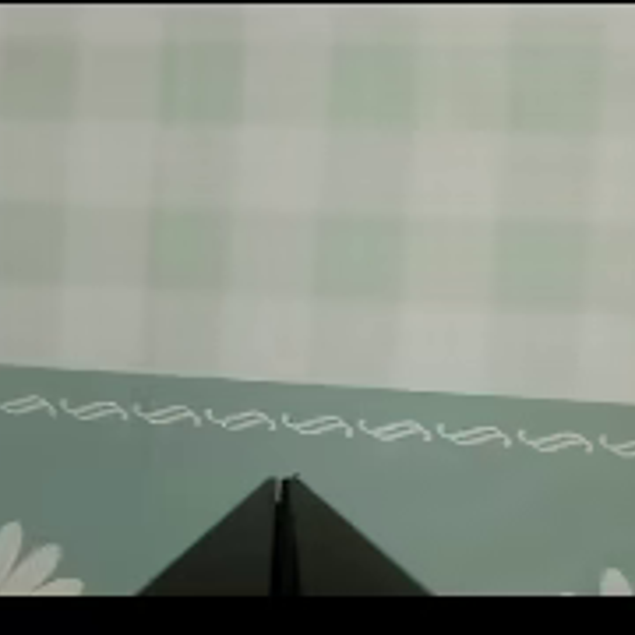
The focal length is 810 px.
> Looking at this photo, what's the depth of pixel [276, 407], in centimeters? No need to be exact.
Its depth is about 38 cm.
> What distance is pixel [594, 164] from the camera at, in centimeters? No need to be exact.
Approximately 37 cm.
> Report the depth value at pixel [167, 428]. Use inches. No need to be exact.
I'd estimate 15 in.
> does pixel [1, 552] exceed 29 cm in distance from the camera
yep
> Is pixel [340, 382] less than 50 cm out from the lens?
yep
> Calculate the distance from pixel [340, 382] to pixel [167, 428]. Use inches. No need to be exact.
About 3 in, straight-line.
